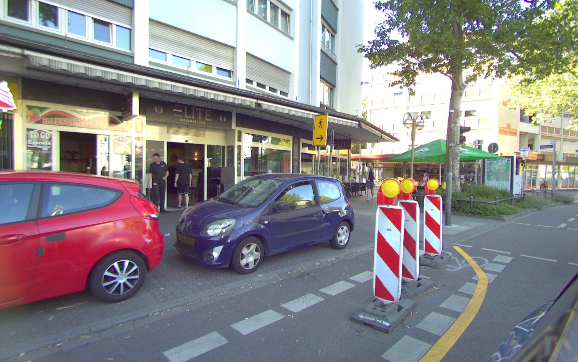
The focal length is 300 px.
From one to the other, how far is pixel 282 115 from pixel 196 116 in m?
3.36

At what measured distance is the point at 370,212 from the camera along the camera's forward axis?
11.1 metres

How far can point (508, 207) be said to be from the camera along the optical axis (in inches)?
424

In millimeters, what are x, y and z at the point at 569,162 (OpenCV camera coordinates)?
(33931, -1691, 35681)

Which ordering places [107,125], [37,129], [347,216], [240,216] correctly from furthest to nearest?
1. [107,125]
2. [37,129]
3. [347,216]
4. [240,216]

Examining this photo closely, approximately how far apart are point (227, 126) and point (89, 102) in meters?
4.23

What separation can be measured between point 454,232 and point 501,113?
2813 cm

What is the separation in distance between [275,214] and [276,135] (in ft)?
27.5

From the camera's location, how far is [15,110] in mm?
7055

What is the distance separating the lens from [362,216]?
395 inches

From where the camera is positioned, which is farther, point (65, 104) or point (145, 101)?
point (145, 101)

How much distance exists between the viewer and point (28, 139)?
23.7ft

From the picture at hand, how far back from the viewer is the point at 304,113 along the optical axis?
10.5m

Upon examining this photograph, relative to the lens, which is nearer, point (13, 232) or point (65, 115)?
point (13, 232)

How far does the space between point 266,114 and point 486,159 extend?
12.4 m

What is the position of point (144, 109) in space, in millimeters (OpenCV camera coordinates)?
(-4217, -1964, 8991)

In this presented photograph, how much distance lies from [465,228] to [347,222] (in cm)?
428

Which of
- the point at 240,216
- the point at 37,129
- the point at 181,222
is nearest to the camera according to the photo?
the point at 240,216

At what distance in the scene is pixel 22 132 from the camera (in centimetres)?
716

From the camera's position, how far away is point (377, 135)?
18754 millimetres

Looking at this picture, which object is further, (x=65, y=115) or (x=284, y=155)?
(x=284, y=155)

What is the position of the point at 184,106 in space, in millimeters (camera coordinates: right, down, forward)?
(-3281, -2241, 9760)

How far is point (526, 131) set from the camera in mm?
32775
